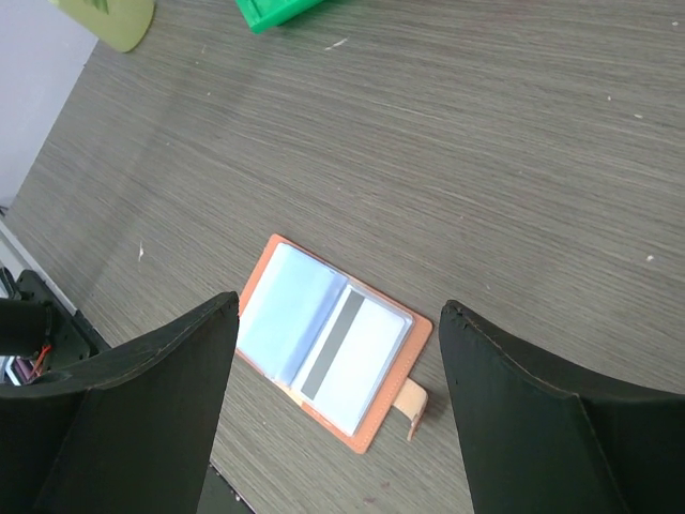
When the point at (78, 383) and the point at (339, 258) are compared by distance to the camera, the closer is the point at (78, 383).
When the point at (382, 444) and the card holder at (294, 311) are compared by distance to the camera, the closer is the point at (382, 444).
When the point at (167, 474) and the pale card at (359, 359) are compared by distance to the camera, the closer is the point at (167, 474).
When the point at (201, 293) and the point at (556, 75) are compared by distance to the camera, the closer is the point at (556, 75).
